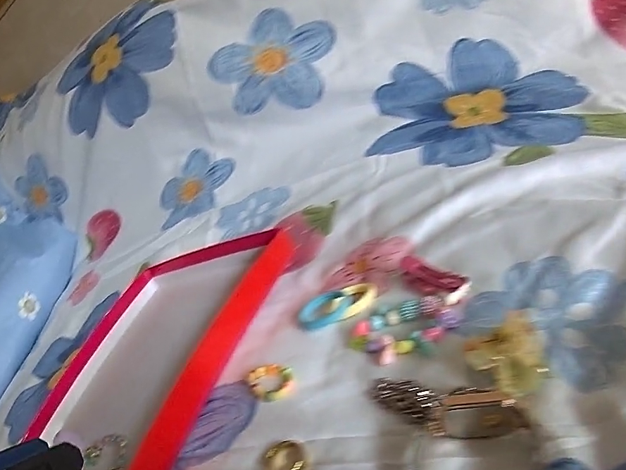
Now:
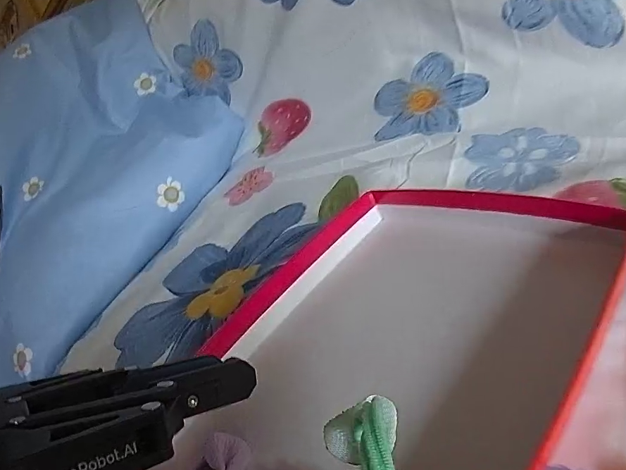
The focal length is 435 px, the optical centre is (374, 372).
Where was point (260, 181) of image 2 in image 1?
[91, 281]
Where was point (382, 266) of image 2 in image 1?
[153, 316]
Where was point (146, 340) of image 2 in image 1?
[25, 415]
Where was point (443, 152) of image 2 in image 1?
[203, 227]
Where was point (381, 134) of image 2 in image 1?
[166, 225]
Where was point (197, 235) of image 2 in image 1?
[52, 333]
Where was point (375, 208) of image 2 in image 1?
[152, 280]
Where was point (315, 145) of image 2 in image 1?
[125, 244]
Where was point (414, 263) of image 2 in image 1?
[169, 308]
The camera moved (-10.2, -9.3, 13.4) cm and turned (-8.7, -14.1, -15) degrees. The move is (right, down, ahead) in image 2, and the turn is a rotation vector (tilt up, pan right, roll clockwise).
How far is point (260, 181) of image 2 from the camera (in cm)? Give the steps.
In image 1: (91, 281)
Lens distortion: too large to triangulate
Depth ≈ 53.4 cm
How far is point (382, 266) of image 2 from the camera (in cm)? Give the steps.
In image 1: (153, 316)
Lens distortion: too large to triangulate
Depth ≈ 29.8 cm
